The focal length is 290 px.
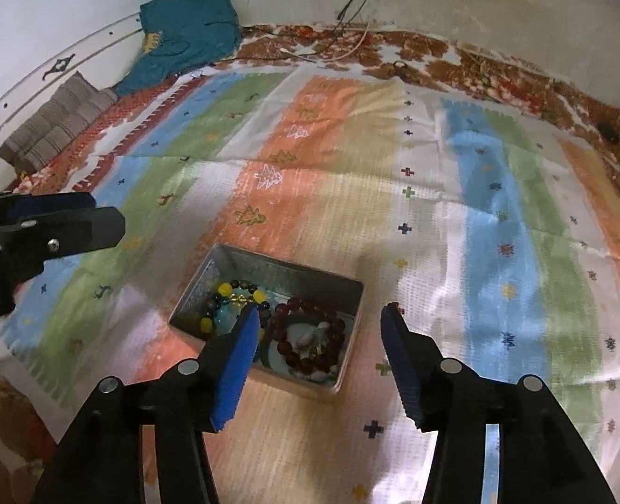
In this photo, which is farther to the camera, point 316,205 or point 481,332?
point 316,205

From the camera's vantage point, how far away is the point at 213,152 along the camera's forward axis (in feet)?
1.420

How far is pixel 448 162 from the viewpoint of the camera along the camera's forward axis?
15.93 inches

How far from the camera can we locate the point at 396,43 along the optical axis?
0.706 m

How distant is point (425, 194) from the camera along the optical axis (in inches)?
13.88

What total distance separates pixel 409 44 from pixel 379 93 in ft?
1.262

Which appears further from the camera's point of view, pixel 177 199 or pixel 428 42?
pixel 428 42

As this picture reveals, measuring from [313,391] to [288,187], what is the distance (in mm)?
272

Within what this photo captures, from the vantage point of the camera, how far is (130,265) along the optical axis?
0.304m

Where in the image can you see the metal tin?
(279, 274)

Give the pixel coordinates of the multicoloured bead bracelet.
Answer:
(225,295)

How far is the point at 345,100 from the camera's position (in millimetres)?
524

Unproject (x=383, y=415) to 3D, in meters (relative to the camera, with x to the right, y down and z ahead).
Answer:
(0.059, 0.135, 0.204)

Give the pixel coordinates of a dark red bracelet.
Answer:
(307,335)

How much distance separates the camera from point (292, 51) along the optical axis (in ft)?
2.347

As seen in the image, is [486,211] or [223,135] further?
[223,135]

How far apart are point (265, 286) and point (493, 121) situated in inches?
23.65

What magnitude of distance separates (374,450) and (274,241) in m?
0.245

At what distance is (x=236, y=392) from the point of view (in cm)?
8.4

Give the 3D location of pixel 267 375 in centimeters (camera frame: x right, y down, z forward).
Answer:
(-3.1, 8.9, 19.2)
